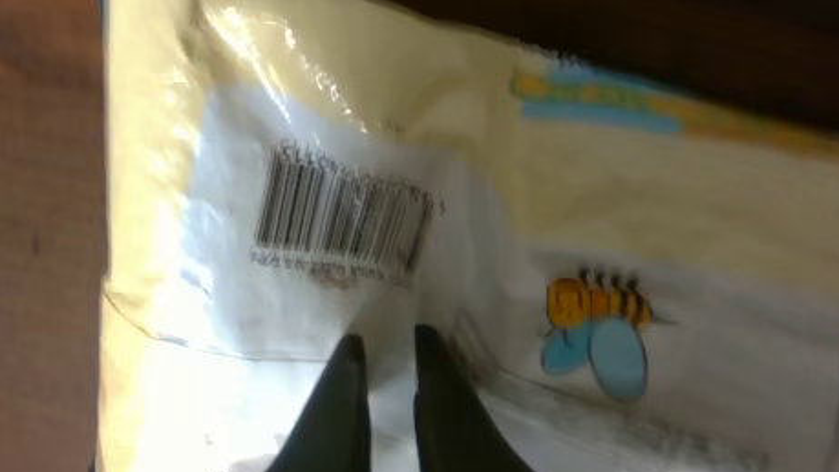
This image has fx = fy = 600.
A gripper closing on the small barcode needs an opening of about 1.3 cm.
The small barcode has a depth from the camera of 8.9 cm.
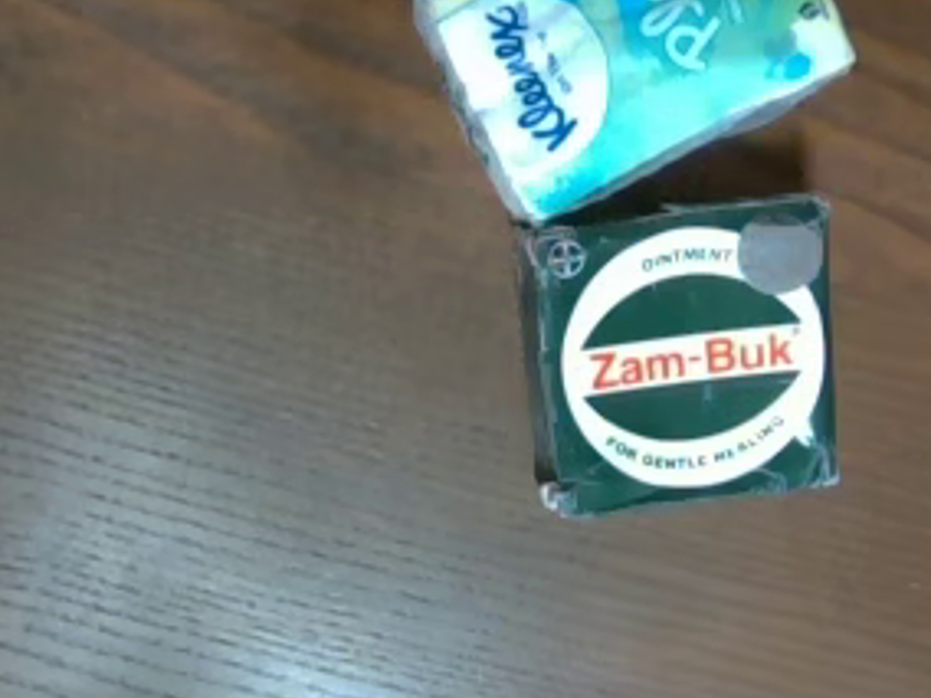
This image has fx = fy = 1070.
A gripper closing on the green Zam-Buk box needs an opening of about 6.2 cm.
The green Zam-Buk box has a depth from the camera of 22.3 cm.
